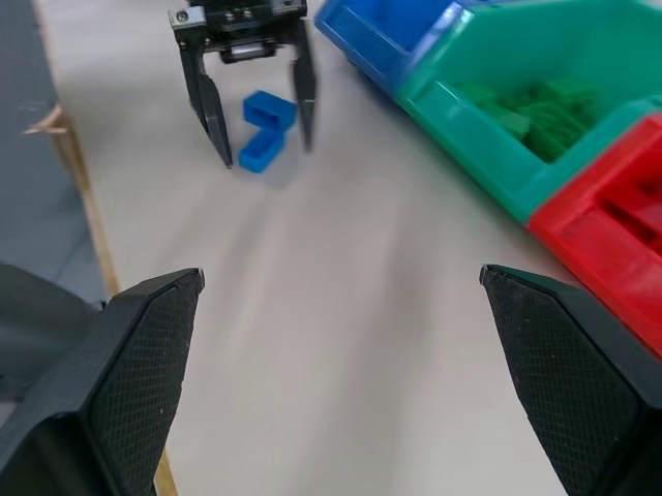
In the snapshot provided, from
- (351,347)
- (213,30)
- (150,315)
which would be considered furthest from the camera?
(213,30)

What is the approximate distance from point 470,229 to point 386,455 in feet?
0.437

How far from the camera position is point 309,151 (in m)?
0.274

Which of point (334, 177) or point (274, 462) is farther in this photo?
point (334, 177)

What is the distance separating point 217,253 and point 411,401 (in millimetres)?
120

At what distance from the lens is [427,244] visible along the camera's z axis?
0.226 m

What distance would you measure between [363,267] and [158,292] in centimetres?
14.5

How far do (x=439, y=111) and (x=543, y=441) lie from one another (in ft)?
0.690

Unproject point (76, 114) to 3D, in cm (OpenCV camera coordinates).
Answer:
(-17.1, -9.1, 27.8)

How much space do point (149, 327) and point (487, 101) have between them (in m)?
0.257

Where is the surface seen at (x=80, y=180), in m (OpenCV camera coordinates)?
(-0.142, -0.038, 0.235)

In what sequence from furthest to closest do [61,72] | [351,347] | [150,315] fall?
[61,72], [351,347], [150,315]

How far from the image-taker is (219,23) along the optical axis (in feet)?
0.738

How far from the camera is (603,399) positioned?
0.062 meters

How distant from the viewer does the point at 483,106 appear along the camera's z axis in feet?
0.847

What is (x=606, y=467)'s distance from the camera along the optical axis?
0.061m

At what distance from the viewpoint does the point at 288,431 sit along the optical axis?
160mm

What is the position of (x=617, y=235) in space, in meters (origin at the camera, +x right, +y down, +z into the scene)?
(0.131, -0.005, 0.181)

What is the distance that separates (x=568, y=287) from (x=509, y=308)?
0.015m

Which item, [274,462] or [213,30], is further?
[213,30]

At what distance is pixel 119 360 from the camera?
0.061 m

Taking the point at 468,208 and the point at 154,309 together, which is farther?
the point at 468,208

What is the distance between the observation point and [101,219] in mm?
221
